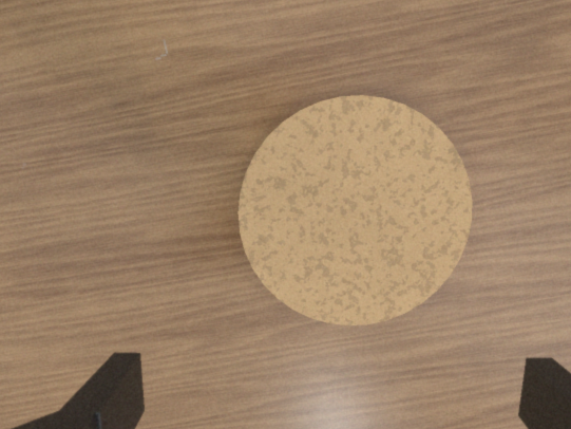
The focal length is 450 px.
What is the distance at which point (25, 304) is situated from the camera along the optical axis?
192mm

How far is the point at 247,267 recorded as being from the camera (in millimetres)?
187

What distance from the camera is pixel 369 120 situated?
0.171 metres

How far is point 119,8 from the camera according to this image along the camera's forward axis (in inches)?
6.69

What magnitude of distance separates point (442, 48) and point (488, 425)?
16.2 centimetres

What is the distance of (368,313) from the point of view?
0.185 m

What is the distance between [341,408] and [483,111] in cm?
13.8

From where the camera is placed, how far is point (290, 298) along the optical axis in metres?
0.185

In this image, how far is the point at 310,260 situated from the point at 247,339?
0.045 m

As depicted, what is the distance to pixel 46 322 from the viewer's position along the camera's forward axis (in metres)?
0.194

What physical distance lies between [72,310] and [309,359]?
103 millimetres

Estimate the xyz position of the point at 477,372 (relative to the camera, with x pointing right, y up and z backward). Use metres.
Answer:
(0.084, -0.069, -0.194)

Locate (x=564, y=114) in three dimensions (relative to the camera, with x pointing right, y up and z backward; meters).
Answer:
(0.107, 0.038, -0.173)

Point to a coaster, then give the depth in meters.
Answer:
(355,210), 0.178 meters

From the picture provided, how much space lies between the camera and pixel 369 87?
173mm
